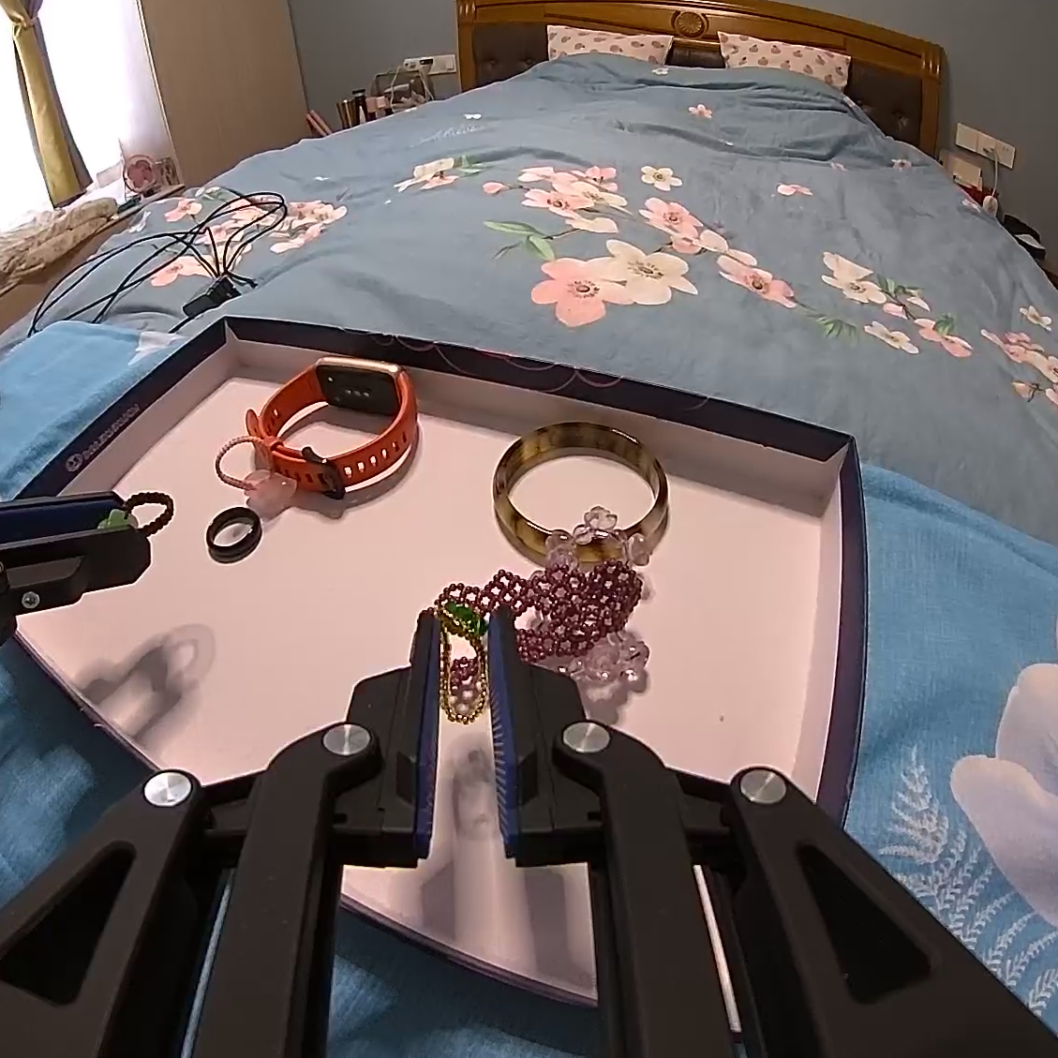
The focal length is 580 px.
(1) If the camera turned away from the tray @ <209, 662> by mistake, from which edge of the view would the tray @ <209, 662> leave, left or right?
Solution: Left
(2) Relative to the orange watch @ <370, 387>, is the camera's pointing error a leftward one?
Solution: No
(3) If this photo were printed and then turned round through a full circle, which side would the tray @ <209, 662> be on, left or right?
Solution: Left
(4) Turning the photo upside down by flipping it top to bottom, on which side would the orange watch @ <370, 387> appear, right or left?
Solution: Left
